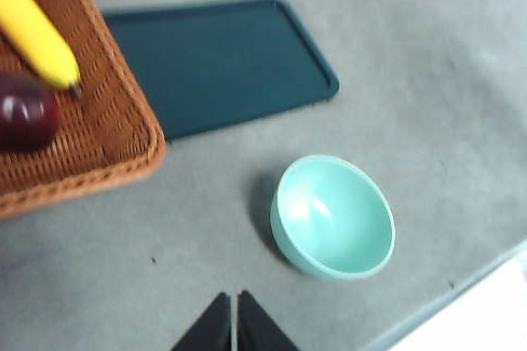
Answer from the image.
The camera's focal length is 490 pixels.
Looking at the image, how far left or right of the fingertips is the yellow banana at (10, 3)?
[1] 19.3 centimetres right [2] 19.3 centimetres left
[2]

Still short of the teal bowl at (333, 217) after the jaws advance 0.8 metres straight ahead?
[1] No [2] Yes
[1]

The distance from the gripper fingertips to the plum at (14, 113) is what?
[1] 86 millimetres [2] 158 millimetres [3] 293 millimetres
[3]

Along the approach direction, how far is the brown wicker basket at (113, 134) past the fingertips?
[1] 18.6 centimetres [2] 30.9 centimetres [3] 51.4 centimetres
[2]

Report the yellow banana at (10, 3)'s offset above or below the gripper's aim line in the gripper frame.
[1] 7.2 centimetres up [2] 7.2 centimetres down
[1]

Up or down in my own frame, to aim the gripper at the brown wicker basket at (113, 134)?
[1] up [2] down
[2]

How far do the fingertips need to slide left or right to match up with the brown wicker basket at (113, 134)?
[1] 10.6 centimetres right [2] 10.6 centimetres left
[2]

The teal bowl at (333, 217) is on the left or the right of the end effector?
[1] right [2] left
[1]

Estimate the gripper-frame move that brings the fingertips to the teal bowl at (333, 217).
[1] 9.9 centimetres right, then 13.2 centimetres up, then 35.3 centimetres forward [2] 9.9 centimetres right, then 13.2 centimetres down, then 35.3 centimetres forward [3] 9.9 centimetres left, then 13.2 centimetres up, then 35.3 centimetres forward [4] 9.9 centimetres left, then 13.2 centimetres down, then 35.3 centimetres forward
[2]

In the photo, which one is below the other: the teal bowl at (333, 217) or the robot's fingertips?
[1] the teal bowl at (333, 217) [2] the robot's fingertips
[2]

